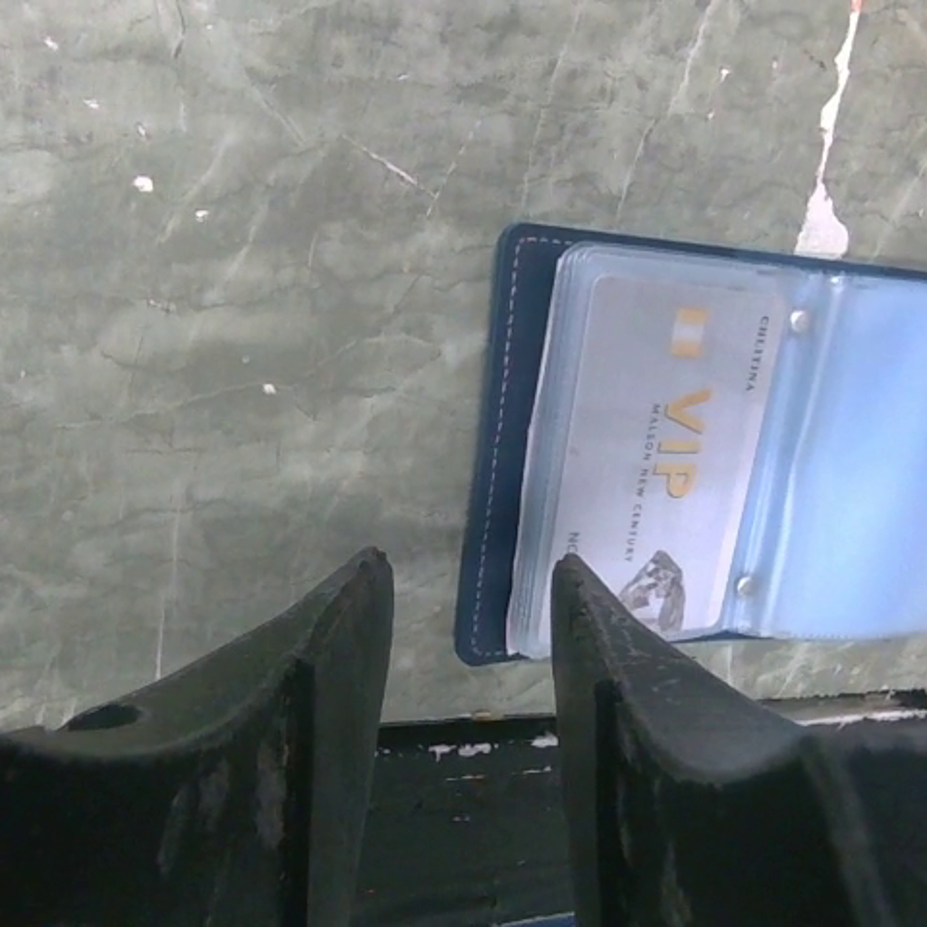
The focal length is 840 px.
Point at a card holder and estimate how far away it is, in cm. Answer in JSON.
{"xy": [871, 474], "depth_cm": 22.0}
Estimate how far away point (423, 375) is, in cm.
18.2
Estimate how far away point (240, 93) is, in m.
0.15
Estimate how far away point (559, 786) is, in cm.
22.7
